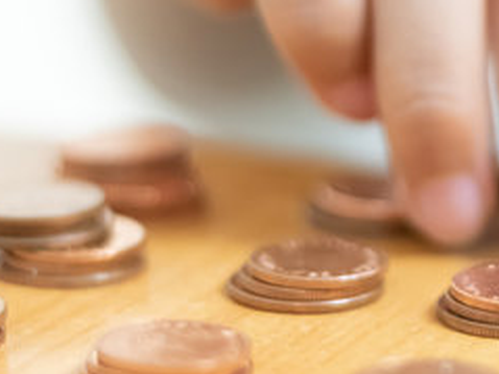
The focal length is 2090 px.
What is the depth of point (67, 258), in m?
0.278
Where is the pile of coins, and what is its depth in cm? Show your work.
Position in the image: (168, 362)
Edge pixels: (82, 368), (249, 356)
Apparent size = √((249 − 82)² + (368 − 356)²) = 167 px
Actual size ≈ 1.9 cm
Depth = focal length × actual size ÷ apparent size = 2090 × 1.9 ÷ 167 = 23.8 cm
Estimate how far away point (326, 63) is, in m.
0.321
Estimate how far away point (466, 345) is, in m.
0.258
